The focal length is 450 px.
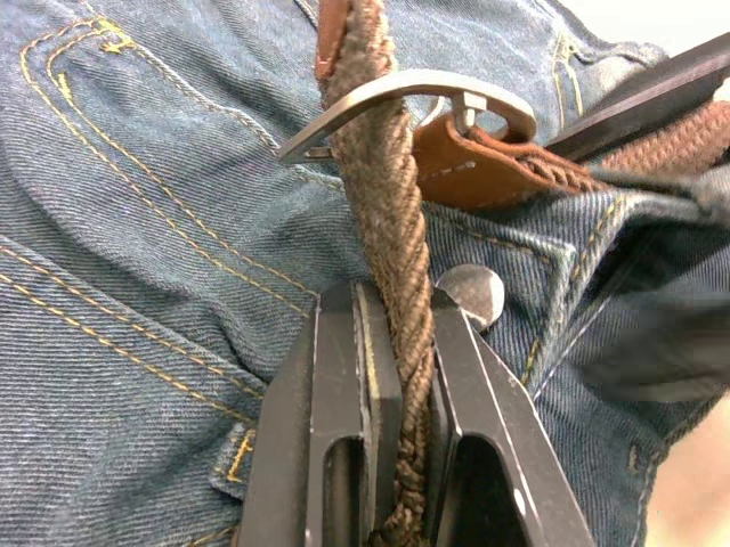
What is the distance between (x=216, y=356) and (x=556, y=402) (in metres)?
0.077

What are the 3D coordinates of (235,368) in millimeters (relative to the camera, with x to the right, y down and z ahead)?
(-26, 19, 90)

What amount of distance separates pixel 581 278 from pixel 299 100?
0.326 ft

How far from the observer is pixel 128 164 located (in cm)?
10.9

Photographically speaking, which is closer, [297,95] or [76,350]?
[76,350]

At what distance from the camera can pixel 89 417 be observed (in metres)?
0.085

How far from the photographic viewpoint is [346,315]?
7.1 centimetres

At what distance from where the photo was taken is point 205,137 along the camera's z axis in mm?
119

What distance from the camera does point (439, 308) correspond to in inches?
2.87

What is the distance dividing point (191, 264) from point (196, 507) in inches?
1.95

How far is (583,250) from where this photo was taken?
0.088 meters

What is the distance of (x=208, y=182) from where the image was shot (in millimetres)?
116

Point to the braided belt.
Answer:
[394,218]

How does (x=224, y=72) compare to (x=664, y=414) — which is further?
(x=224, y=72)

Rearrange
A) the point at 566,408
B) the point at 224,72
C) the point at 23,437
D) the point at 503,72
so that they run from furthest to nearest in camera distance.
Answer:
the point at 503,72 → the point at 224,72 → the point at 566,408 → the point at 23,437

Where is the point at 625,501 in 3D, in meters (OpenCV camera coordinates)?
(0.060, 0.052, 0.101)

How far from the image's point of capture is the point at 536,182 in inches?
3.43

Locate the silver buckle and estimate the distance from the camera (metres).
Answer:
[397, 92], 0.064 metres
